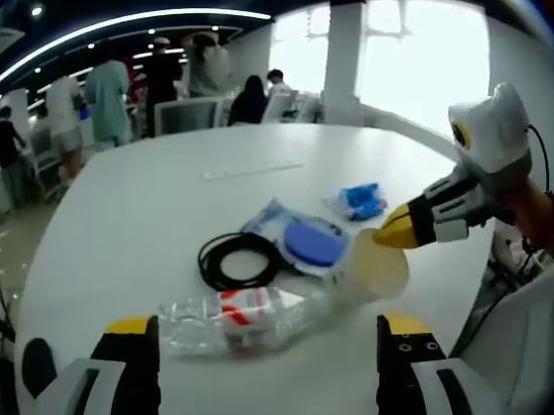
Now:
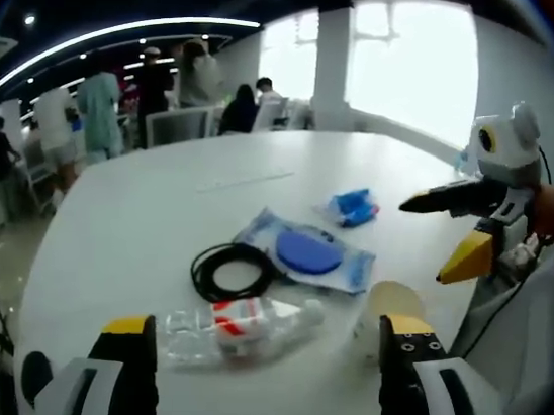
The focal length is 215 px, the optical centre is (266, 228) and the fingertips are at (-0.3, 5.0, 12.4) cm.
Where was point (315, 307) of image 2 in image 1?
[321, 298]
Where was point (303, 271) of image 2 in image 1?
[310, 262]
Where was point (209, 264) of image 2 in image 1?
[217, 252]
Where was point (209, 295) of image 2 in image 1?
[216, 283]
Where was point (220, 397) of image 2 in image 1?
[224, 387]
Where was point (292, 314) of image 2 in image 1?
[299, 305]
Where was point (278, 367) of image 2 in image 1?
[283, 357]
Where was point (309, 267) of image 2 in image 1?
[317, 258]
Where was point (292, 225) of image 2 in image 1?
[301, 217]
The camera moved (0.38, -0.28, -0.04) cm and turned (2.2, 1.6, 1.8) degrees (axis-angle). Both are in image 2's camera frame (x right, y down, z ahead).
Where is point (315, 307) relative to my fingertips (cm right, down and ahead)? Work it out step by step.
Match in image 1: (321, 298)
Lens distortion: small
Corrected for the turn = (321, 298) rotated by (-2.2, -1.6, -1.8) degrees = (318, 305)
Shift in x = 318 - 315 = 3 px, too small to triangulate
Depth ≈ 21.3 cm
Right of the camera ≈ 5.2 cm
Down from the camera ≈ 8.4 cm
Offset = (right, down, depth) - fingertips = (5.2, 8.4, 21.3) - (-0.3, 5.0, 12.4) = (5.5, 3.4, 8.9) cm
Would closing now pinch that exact spot? no
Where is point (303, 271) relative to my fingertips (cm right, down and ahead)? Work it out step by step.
Match in image 1: (310, 262)
Lens distortion: small
Corrected for the turn = (310, 262) rotated by (-2.2, -1.6, -1.8) degrees = (305, 269)
Shift in x = 305 - 303 = 2 px, too small to triangulate
Depth ≈ 29.9 cm
Right of the camera ≈ 5.4 cm
Down from the camera ≈ 6.1 cm
Offset = (right, down, depth) - fingertips = (5.4, 6.1, 29.9) - (-0.3, 5.0, 12.4) = (5.7, 1.1, 17.5) cm
Would closing now pinch that exact spot? no
